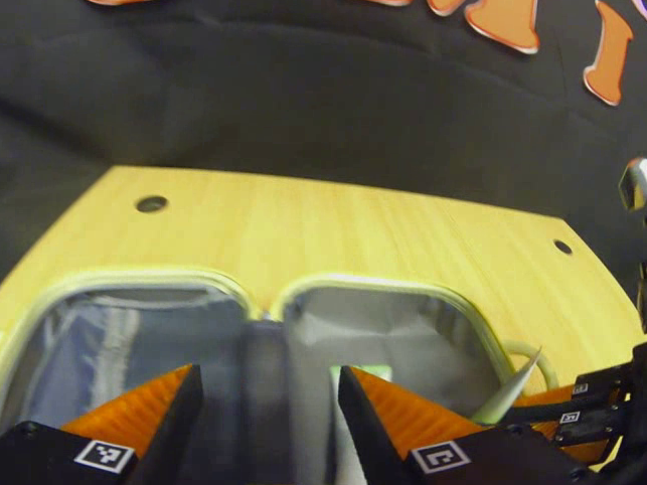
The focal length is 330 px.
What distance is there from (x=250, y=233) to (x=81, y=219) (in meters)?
0.30

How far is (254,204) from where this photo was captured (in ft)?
1.77

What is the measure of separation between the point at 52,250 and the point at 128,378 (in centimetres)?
30.9

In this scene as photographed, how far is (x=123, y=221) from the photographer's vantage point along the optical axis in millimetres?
449

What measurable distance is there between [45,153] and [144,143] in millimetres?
238

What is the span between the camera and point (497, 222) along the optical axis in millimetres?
637

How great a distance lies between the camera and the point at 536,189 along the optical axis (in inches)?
25.07

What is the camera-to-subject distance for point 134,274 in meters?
0.28

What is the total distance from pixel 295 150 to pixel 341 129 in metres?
0.10

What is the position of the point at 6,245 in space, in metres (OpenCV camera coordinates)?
(-0.731, 0.012, 0.478)

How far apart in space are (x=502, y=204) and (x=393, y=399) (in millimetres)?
708

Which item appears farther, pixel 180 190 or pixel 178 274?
pixel 180 190

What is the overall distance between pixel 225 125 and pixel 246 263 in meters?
0.29

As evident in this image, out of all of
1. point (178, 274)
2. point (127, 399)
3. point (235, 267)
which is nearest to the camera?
point (127, 399)

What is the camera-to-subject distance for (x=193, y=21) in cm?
35.4

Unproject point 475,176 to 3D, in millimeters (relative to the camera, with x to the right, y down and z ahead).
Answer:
(328, -154, 619)

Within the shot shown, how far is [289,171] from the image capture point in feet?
1.98

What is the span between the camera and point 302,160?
0.58 meters

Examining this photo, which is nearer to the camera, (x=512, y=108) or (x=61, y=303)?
(x=61, y=303)

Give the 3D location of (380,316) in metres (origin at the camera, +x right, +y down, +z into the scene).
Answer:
(0.062, 0.087, 0.327)

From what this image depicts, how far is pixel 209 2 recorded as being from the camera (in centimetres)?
33.1

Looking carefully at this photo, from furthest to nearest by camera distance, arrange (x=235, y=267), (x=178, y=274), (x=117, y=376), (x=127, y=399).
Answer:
(x=235, y=267), (x=178, y=274), (x=117, y=376), (x=127, y=399)

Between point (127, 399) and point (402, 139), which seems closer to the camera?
point (127, 399)
